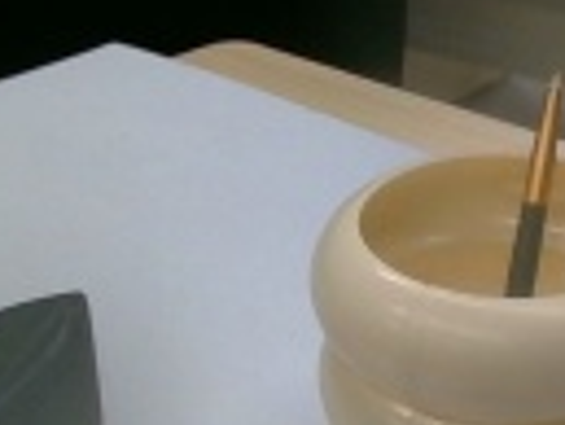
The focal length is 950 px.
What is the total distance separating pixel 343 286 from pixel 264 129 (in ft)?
1.047

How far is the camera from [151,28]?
44.71 inches

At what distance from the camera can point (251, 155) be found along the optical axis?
518 millimetres

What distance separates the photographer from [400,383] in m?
0.225

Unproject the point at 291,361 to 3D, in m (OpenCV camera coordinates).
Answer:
(0.004, 0.056, 0.360)

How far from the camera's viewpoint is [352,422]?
0.250 metres

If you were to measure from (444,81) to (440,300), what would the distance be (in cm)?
196.2

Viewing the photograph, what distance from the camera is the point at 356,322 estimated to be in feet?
0.756

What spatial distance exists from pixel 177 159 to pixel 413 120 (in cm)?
16.0

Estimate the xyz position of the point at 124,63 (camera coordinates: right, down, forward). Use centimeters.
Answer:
(-9.9, -9.6, 65.4)

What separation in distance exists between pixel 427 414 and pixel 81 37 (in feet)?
2.992

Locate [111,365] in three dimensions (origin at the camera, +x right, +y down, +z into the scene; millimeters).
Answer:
(-62, 58, 367)

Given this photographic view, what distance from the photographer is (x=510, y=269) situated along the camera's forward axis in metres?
0.297

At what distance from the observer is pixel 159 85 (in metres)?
0.614

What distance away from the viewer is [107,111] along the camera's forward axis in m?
0.587

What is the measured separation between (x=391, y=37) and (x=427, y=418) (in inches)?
50.64

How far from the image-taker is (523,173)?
279 mm

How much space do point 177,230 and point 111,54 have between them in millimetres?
253
